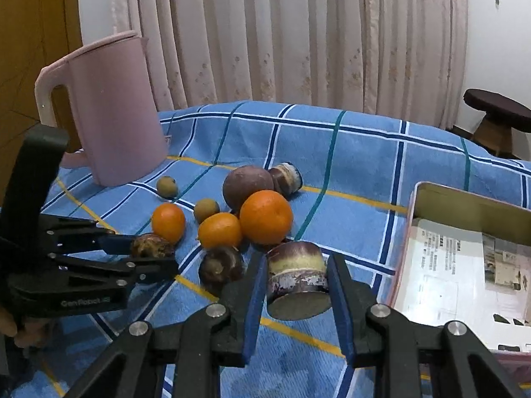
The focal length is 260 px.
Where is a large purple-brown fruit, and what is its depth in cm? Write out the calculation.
Position in the image: (246, 180)
Edges: (223, 197), (266, 171)
Size in pixels = √((266 − 223)² + (197 − 171)²) = 50 px
Real size ≈ 4.8 cm
Distance from the camera = focal length × real size / size in pixels = 260 × 4.8 / 50 = 25.0 cm
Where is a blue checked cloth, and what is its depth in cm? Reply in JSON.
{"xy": [297, 397], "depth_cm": 11.9}
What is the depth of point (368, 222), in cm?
24.3
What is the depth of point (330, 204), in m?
0.266
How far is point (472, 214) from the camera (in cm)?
20.5
